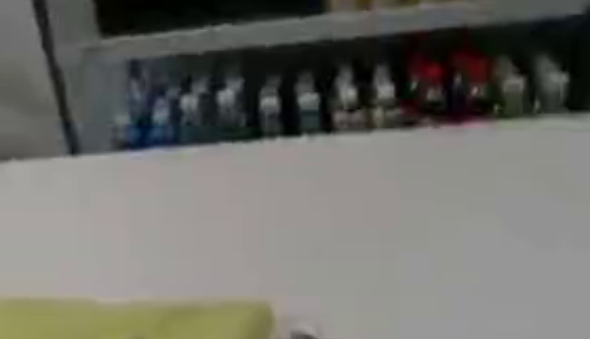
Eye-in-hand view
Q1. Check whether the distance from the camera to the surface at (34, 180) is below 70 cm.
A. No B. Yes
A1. B

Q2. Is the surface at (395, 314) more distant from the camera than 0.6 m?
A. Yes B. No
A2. B

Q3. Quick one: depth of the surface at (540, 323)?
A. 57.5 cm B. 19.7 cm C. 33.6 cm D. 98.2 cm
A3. C

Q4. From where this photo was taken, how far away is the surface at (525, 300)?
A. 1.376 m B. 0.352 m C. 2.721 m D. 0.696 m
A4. B

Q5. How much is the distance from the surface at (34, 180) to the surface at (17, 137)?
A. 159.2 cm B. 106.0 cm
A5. A

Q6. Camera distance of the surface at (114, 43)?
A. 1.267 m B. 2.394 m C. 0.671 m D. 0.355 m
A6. A

